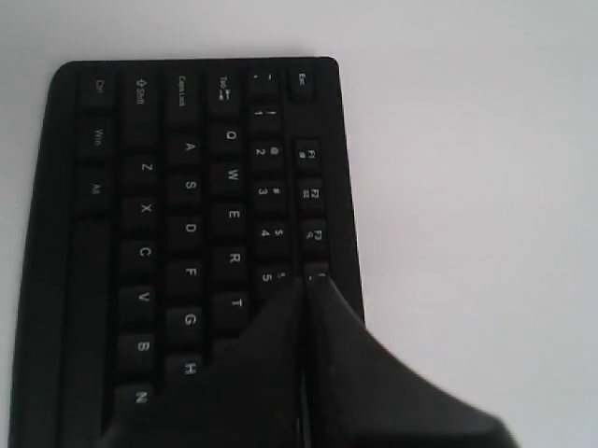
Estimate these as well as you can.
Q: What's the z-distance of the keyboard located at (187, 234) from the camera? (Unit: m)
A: 0.205
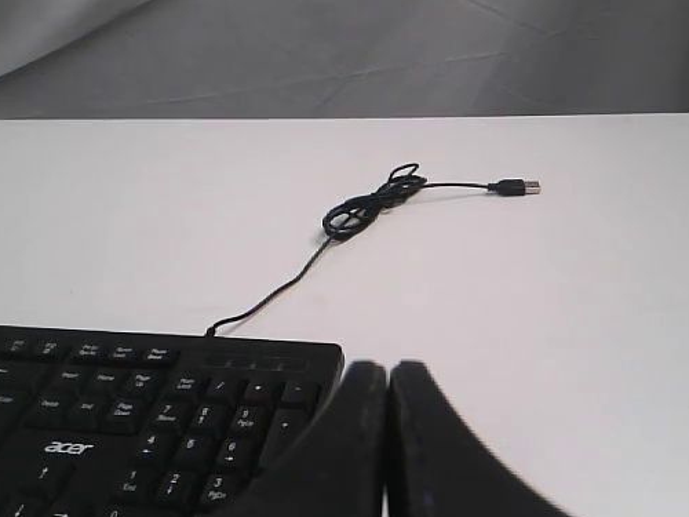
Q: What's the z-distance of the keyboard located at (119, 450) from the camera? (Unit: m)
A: 0.305
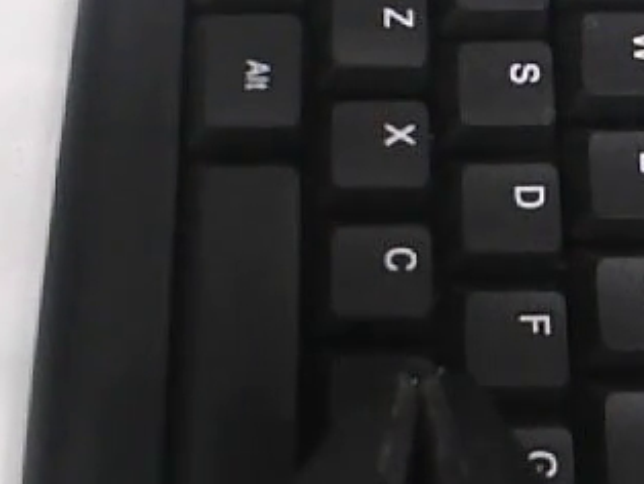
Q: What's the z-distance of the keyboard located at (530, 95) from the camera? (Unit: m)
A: 0.153
